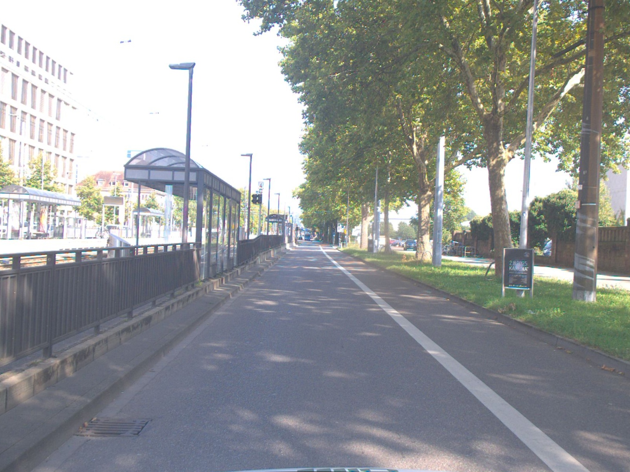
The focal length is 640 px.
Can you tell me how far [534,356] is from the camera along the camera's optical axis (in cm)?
821

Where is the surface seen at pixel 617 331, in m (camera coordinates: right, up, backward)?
(4.44, -1.34, -9.34)

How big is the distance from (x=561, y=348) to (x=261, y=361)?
425 cm

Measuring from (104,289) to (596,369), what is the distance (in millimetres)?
5822

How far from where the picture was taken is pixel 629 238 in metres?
31.1

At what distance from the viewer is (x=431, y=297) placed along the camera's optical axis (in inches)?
636

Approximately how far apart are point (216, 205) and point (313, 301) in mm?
4022

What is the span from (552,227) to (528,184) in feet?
91.8

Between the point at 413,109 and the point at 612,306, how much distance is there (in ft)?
82.5

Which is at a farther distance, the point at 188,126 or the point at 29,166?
the point at 29,166

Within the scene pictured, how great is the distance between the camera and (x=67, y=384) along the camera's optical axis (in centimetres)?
582

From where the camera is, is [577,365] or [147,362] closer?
[147,362]

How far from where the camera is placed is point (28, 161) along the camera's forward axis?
6836cm

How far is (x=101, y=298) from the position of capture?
7.44m

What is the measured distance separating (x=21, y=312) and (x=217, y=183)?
460 inches

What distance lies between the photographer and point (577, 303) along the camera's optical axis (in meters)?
13.8

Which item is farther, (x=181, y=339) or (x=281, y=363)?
(x=181, y=339)

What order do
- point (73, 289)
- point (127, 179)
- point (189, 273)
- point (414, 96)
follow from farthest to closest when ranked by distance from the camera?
point (414, 96) > point (127, 179) > point (189, 273) > point (73, 289)

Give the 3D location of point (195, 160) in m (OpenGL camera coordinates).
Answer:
(-2.85, 1.72, -15.19)

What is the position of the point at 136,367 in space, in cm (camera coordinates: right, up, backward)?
(-189, -133, -672)

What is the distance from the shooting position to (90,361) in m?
6.61

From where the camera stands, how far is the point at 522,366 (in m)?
7.67

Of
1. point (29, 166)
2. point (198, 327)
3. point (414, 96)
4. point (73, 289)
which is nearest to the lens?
point (73, 289)
